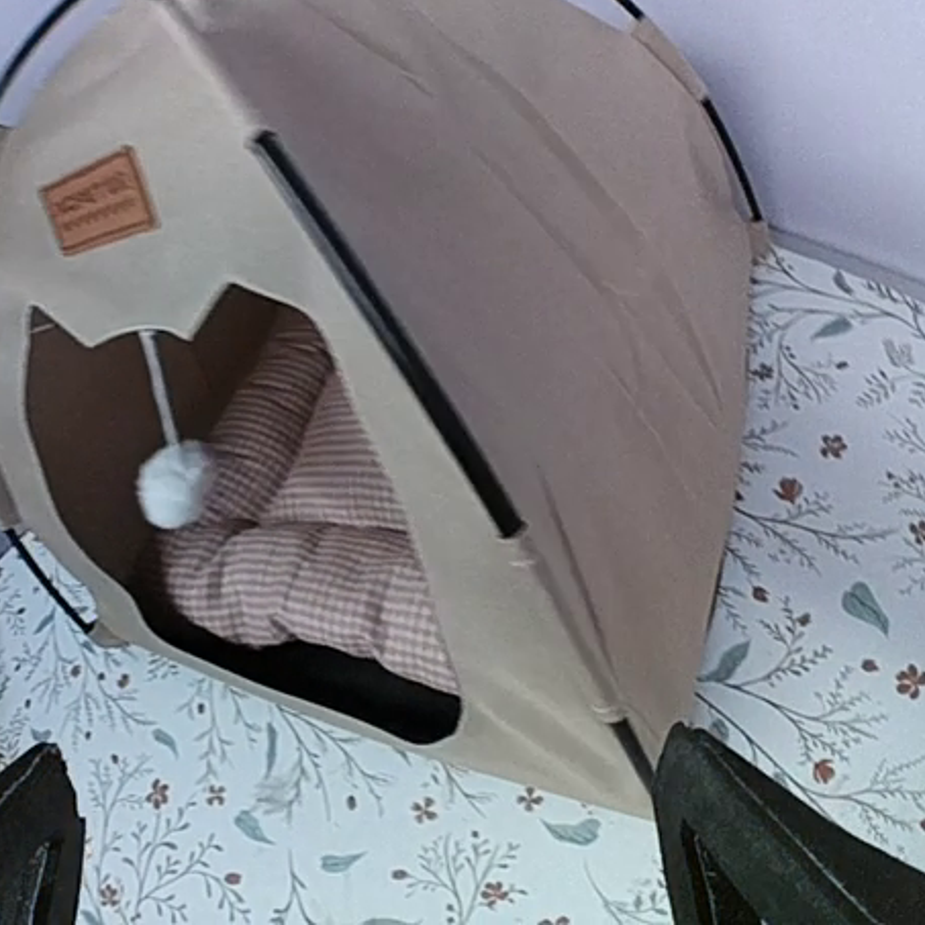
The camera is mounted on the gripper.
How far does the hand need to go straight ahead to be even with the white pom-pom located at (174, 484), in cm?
Still 29.8 cm.

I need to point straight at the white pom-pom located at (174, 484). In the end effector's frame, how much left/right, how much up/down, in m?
It's 0.113 m left and 0.118 m down in the gripper's frame.

